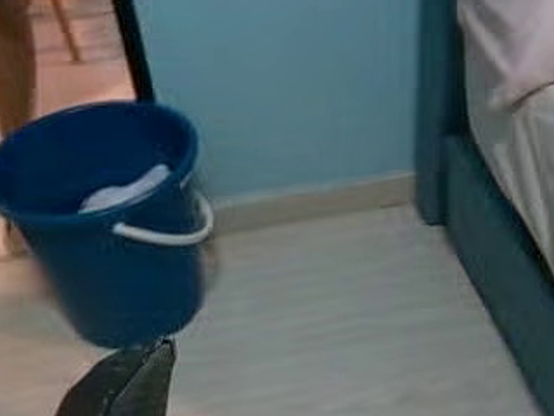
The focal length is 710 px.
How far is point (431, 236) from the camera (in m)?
1.183
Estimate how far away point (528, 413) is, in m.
0.915
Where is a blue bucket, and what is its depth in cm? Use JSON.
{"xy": [123, 269], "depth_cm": 93.3}
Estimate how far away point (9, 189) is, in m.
0.962
